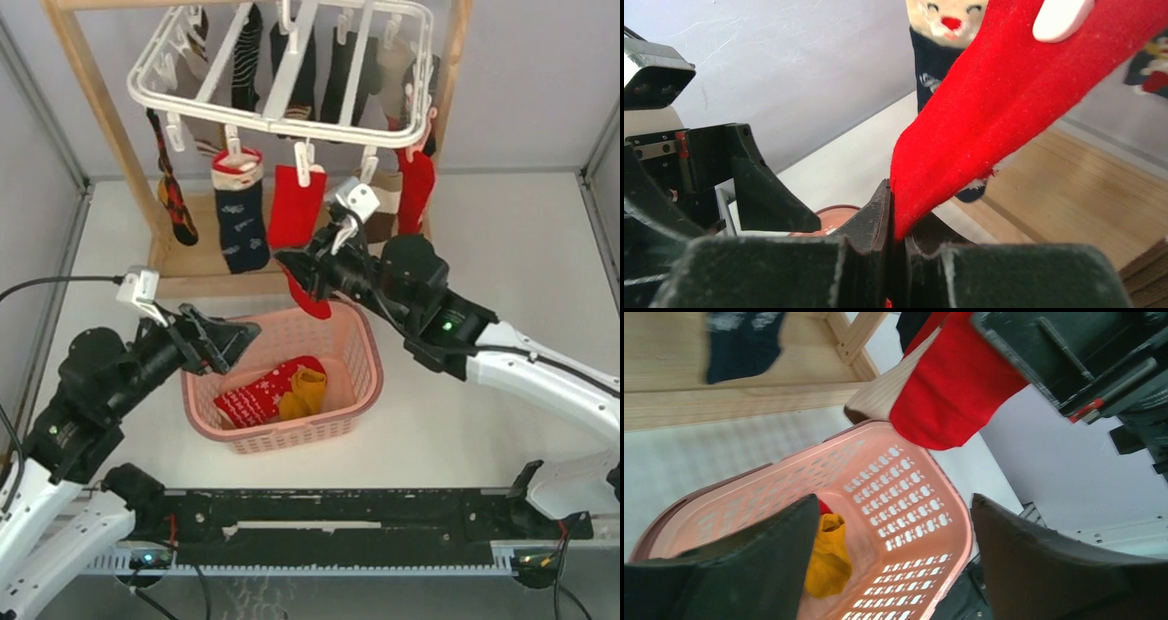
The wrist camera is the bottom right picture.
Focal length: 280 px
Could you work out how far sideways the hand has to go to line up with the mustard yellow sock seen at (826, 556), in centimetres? left by 9.1 cm
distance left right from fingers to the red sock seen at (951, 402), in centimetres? right by 4.3 cm
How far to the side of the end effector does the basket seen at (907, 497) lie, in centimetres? right by 1.6 cm
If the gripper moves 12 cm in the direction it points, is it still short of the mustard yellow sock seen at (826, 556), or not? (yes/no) no
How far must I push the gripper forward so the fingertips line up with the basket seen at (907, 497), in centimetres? roughly 13.3 cm
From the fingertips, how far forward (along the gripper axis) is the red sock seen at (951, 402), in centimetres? roughly 8.9 cm
